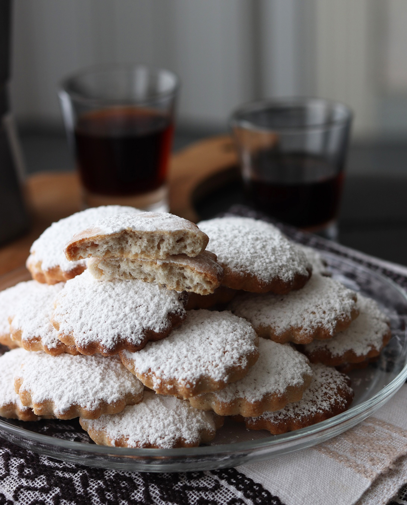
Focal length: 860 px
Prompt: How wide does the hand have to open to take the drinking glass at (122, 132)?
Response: My estimate is 64mm.

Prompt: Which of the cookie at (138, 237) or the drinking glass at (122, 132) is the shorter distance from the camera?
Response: The cookie is the nearer one.

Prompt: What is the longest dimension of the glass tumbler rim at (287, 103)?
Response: It comes to about 76mm.

